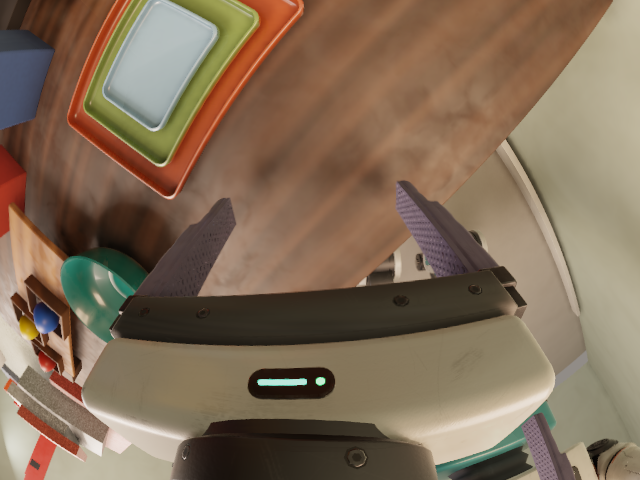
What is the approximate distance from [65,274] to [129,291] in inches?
3.54

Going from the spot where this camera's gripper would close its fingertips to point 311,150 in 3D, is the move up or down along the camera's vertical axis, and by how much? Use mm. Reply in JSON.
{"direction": "up", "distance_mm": 44}

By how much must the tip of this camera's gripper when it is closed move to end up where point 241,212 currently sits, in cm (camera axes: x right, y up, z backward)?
(-6.7, -0.4, -3.3)

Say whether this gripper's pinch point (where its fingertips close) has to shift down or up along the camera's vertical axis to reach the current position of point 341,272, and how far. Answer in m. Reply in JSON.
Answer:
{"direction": "down", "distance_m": 0.062}

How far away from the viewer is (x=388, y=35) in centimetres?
16.3

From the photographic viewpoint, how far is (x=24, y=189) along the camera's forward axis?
0.206m

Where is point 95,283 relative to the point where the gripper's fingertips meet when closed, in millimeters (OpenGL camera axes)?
(-286, -86, -57)

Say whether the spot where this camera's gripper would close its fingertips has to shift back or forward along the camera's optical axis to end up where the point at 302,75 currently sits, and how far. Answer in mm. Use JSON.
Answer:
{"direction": "back", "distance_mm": 25}

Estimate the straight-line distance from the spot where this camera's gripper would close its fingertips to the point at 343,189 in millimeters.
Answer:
37

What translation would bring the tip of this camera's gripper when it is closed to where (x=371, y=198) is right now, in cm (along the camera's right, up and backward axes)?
(5.0, 0.7, -2.7)

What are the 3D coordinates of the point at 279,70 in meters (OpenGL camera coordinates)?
(-0.031, 0.131, -0.179)

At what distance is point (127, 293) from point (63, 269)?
96mm

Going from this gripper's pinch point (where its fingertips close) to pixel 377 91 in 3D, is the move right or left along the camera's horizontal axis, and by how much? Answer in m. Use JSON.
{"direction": "right", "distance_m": 0.050}

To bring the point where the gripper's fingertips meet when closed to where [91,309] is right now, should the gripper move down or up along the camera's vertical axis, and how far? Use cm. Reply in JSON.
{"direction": "down", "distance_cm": 12.0}

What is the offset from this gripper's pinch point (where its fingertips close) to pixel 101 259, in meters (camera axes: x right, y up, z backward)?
(-0.206, -0.048, 0.005)

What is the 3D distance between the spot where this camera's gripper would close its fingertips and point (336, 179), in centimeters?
3.4

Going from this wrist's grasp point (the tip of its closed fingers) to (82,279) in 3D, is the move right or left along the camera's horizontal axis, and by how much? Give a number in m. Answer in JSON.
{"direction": "left", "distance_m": 0.293}

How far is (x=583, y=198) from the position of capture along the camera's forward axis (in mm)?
563

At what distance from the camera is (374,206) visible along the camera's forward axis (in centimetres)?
23.7

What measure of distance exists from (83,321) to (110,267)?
139 mm
